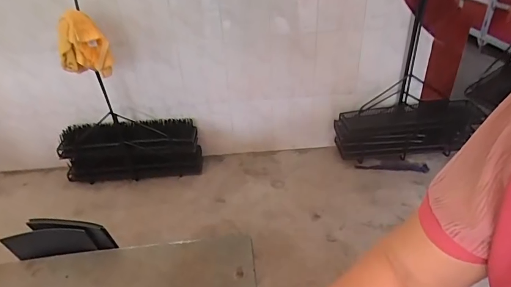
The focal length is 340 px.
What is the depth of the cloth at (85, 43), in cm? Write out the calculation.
Edges: (79, 11), (79, 73)
Actual span ≈ 20.8 cm
Span in the image = 73 − 11 = 62 px
Depth = focal length × actual span ÷ span in the image = 340 × 20.8 ÷ 62 = 114.1 cm
